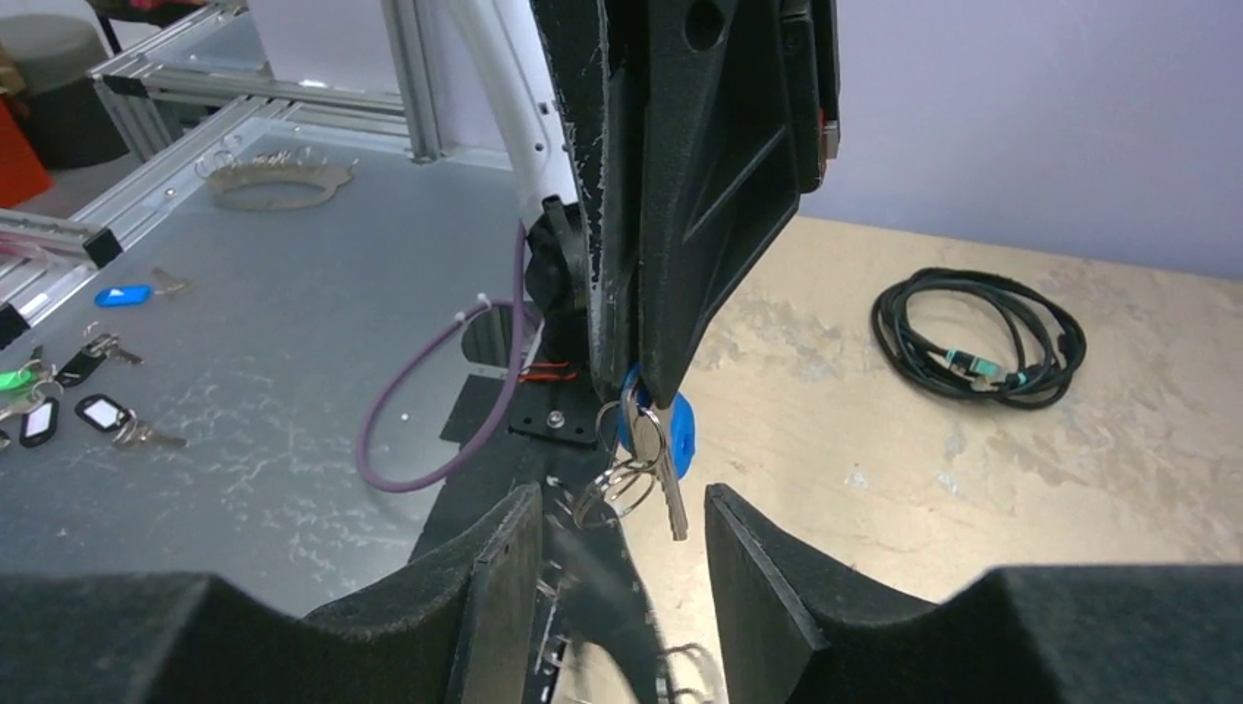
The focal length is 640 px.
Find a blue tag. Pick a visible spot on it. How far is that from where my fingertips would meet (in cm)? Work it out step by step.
Where the fingertips would meet: pixel (622, 516), depth ≈ 14.6 cm
Blue tag: pixel (117, 297), depth ≈ 56.0 cm
Ahead = object depth - fingertip depth = 56.0 - 14.6 = 41.4 cm
Right of the fingertips ≈ -45.6 cm
Down from the fingertips ≈ -9.1 cm
Straight-line distance = sqrt(ahead^2 + right^2 + down^2) = sqrt(41.4^2 + (-45.6)^2 + (-9.1)^2) = 62.3 cm
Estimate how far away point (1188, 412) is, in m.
0.53
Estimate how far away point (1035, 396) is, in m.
0.53
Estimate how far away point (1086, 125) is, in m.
0.61
